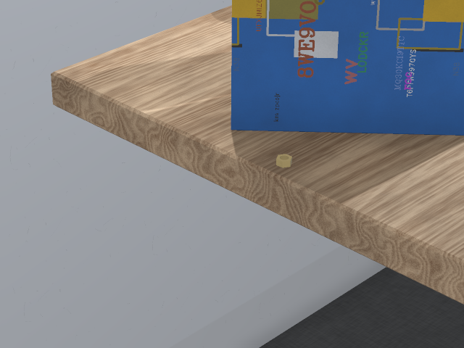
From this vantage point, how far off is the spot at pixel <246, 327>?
174.9 cm
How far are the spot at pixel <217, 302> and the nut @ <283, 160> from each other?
86.7 cm
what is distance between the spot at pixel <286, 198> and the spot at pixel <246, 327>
94.4 cm
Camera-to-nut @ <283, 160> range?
83.2 cm
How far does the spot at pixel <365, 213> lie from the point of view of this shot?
78.2 cm
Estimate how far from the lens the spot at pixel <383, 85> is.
85.9 cm
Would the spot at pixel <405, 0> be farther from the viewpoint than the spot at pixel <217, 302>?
No
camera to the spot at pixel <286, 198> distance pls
82.5 cm
